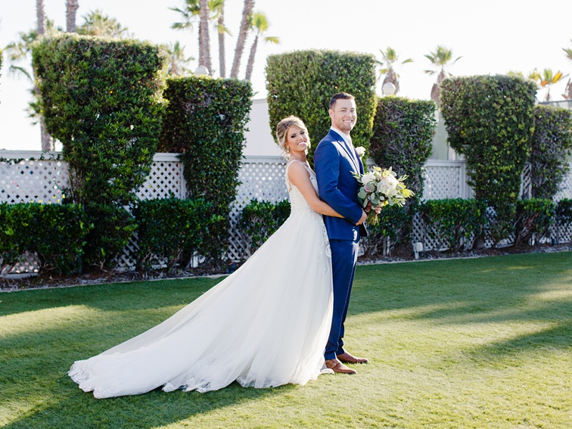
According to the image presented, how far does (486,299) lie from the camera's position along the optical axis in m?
7.17

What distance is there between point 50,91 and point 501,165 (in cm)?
809

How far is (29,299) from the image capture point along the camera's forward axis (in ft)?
23.6

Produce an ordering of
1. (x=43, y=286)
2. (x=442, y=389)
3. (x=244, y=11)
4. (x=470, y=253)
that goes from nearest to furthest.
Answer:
1. (x=442, y=389)
2. (x=43, y=286)
3. (x=470, y=253)
4. (x=244, y=11)

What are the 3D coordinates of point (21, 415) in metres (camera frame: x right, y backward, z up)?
(-1.54, -3.58, -1.17)

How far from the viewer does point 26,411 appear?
144 inches

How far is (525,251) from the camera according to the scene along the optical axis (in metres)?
12.3

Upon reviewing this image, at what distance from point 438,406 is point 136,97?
6.16 m

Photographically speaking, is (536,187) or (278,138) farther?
(536,187)

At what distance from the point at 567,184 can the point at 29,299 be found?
11.6 metres

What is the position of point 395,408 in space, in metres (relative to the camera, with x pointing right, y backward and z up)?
(0.66, -3.66, -1.17)

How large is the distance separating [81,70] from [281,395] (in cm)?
573

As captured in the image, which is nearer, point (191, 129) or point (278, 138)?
point (278, 138)

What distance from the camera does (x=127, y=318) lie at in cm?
620

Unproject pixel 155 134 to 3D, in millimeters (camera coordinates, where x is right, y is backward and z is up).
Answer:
(-1829, -8595, 1125)

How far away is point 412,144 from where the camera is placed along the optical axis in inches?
436

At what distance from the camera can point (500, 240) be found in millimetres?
12208

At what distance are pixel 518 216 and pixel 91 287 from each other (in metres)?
8.40

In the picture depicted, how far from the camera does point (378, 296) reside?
7.36 m

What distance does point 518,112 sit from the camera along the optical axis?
11658 millimetres

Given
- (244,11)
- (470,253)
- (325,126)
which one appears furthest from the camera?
(244,11)

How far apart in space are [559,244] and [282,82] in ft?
24.0
